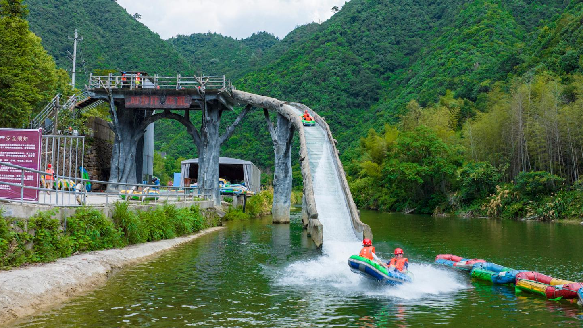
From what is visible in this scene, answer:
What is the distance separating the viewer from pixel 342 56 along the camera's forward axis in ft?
251

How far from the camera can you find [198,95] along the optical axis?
27400 mm

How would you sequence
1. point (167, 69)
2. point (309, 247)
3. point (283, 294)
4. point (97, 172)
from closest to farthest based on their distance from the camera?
point (283, 294)
point (309, 247)
point (97, 172)
point (167, 69)

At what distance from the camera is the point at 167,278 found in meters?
11.4

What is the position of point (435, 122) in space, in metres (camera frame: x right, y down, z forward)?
(14.25, -4.06, 47.68)

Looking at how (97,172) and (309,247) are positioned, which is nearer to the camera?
(309,247)

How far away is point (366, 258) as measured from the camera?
412 inches

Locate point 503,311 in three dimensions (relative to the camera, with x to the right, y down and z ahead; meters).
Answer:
(3.85, 2.67, 8.78)

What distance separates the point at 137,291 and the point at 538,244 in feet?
48.6

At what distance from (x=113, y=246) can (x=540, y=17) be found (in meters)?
72.7

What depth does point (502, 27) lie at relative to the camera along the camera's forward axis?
6666 cm

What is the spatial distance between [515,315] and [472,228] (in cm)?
1876

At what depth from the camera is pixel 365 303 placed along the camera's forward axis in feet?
31.0

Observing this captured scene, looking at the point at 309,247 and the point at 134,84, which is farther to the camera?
the point at 134,84

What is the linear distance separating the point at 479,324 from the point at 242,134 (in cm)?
6752

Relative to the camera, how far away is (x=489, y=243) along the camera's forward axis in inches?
735

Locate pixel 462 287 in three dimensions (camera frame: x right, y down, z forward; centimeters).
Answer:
(387, 279, 1099)

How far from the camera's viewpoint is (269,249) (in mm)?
16858

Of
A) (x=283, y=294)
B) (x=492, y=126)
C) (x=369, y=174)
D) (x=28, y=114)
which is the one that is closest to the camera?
(x=283, y=294)

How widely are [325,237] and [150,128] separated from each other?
21041 mm

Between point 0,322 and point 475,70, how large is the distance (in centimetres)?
5921

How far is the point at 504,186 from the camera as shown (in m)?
37.0

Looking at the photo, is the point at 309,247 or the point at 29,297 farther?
the point at 309,247
